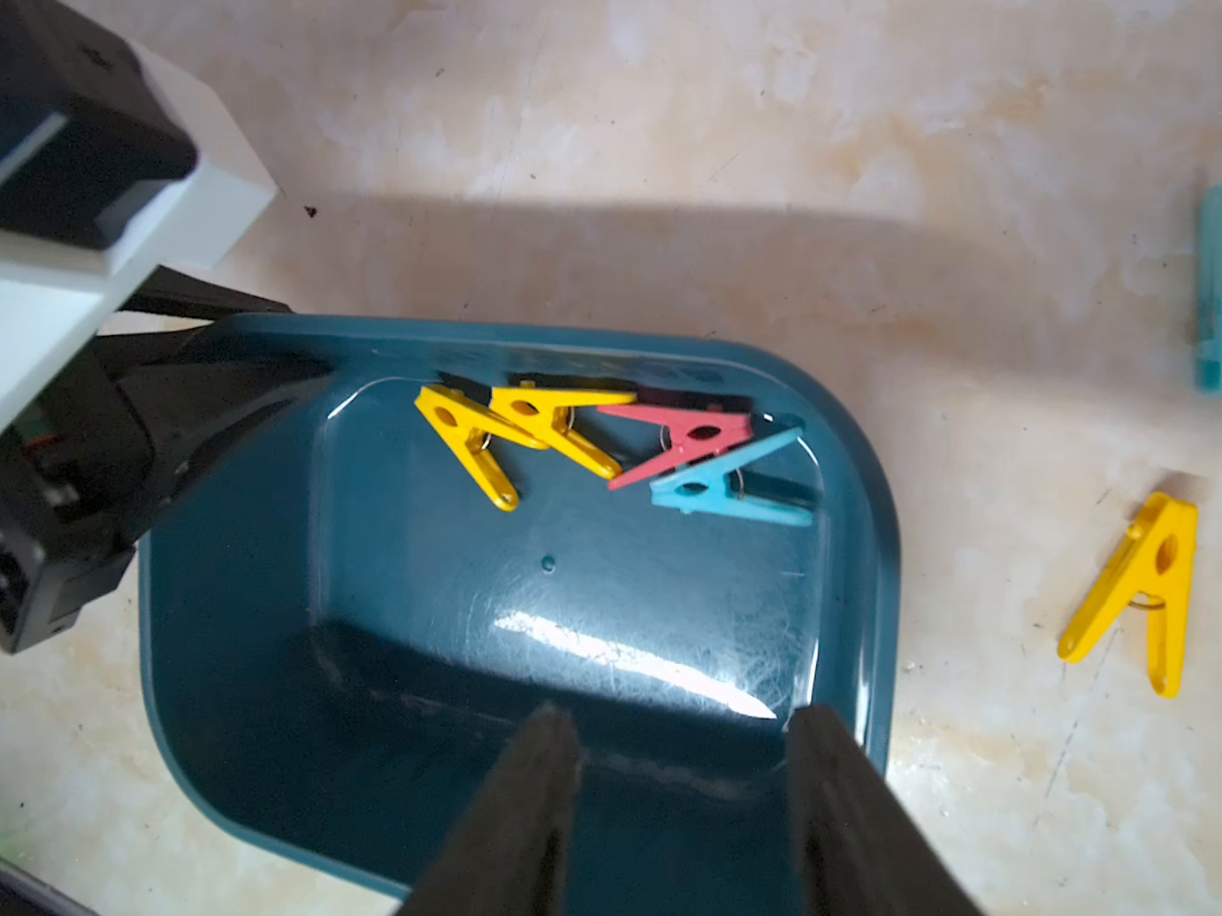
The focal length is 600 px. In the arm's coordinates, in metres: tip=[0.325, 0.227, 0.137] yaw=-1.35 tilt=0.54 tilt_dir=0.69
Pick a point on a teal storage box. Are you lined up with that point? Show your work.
Teal storage box: pixel (232, 633)
Where the gripper would land: (762, 575)
Error right in the picture ≈ -0.203 m
Error up in the picture ≈ -0.027 m
Picture right, in the arm's axes = (cos(yaw), sin(yaw)) = (cos(-1.35), sin(-1.35)) = (0.219, -0.976)
Picture up, in the arm's axes = (-sin(yaw), cos(yaw)) = (0.976, 0.219)
Move = error right × picture right + error up × picture up = -0.203 × (0.219, -0.976) + (-0.027) × (0.976, 0.219) = (-0.071, 0.192) m
New position = tip + move = (0.325, 0.227) + (-0.071, 0.192) = (0.254, 0.419) m
Length of the move = √((-0.071)² + 0.192²) = 0.205 m
Lined up (within 0.02 m)? 0.205 ≥ 0.02, so no
